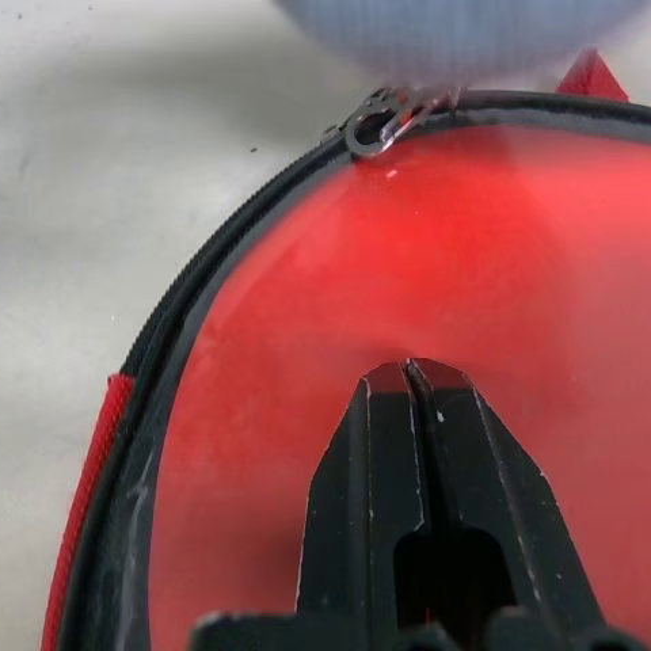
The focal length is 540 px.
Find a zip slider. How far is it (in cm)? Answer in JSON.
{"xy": [404, 107], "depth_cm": 12.6}
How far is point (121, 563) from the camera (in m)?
0.089
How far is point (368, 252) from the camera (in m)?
0.114
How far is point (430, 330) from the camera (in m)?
0.108
